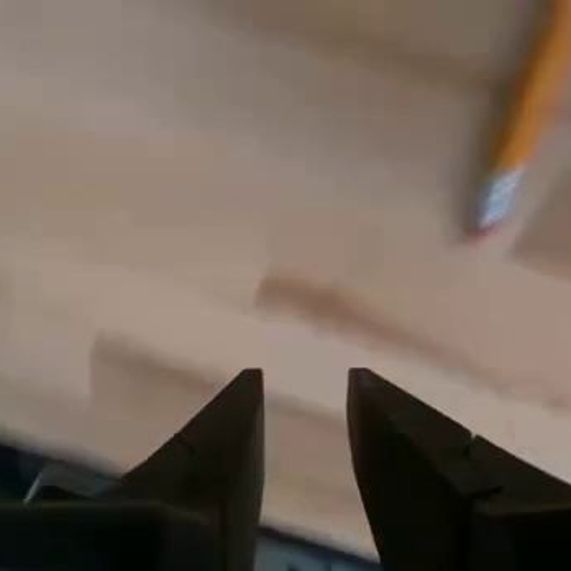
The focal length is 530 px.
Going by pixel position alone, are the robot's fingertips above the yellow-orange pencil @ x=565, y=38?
no

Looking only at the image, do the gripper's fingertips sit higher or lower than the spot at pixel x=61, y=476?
higher

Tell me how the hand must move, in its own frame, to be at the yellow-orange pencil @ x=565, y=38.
53 mm right, then 68 mm up, then 27 mm forward

